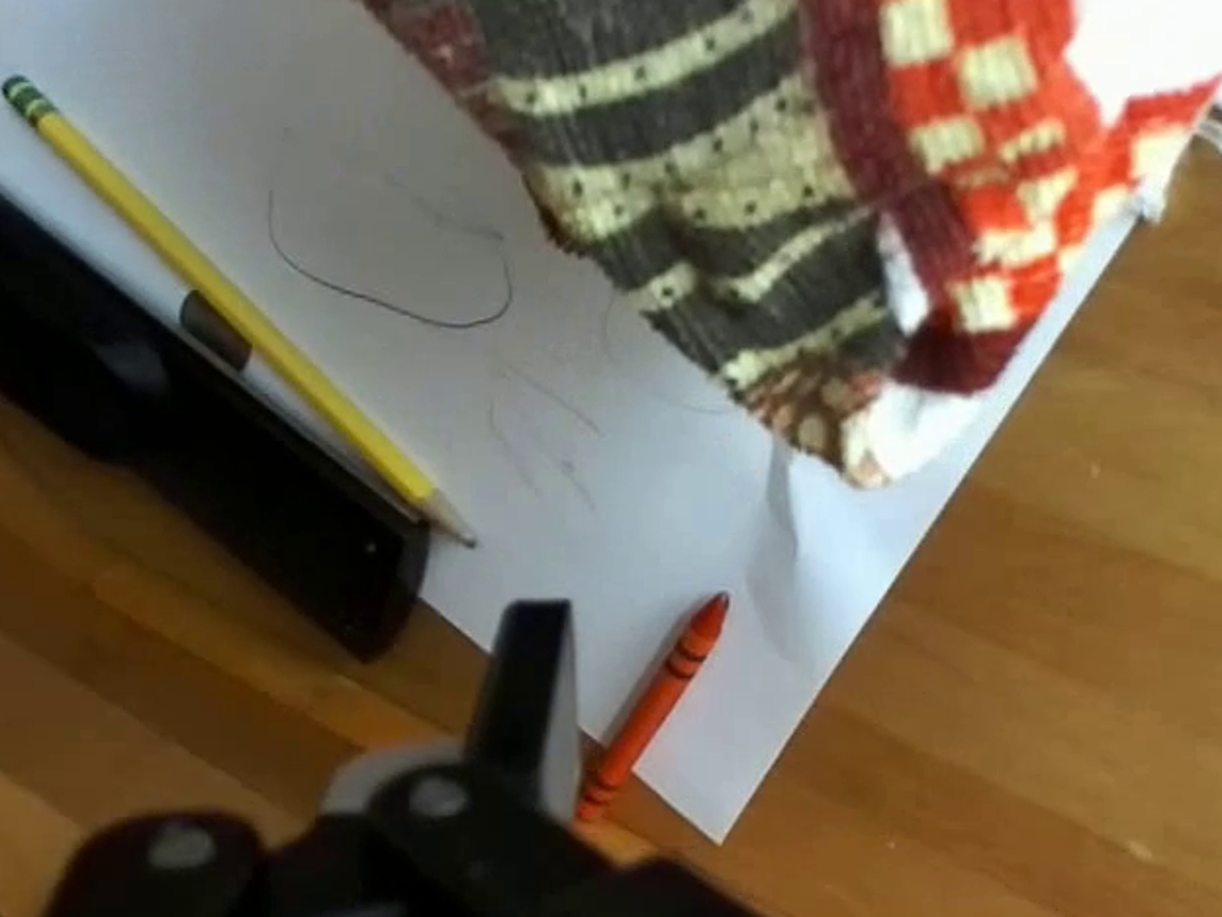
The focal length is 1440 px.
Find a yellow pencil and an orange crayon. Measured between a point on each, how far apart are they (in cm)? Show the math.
Yellow pencil: at (239, 310), depth ≈ 37.9 cm
Orange crayon: at (657, 702), depth ≈ 35.2 cm
Offset in the image plane ≈ 14.8 cm
Depth offset = 37.9 − 35.2 = 2.7 cm
Straight-line distance = √(offset in the image plane² + depth offset²) = √(14.8² + 2.7²) = 15.0 cm
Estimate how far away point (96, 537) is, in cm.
43.4
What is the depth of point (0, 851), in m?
0.205
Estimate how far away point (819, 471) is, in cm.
30.7
